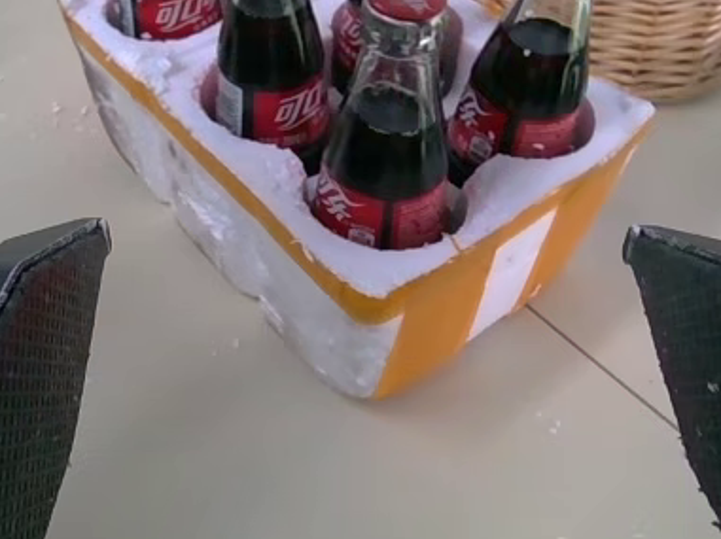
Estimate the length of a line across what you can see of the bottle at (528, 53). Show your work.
Real span ≈ 4.2 cm
Opposite edges: (489, 37), (587, 78)
Span in pixels = sqrt((587 - 489)^2 + (78 - 37)^2) = 106 px
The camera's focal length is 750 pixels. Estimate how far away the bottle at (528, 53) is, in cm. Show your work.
Depth = focal length * real span / span in pixels = 750 * 4.2 / 106 = 29.7 cm
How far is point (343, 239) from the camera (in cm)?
28.0
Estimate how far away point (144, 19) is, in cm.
36.9
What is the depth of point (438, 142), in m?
0.266
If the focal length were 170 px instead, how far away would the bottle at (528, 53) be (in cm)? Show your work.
Depth = focal length * real span / span in pixels = 170 * 4.2 / 106 = 6.7 cm
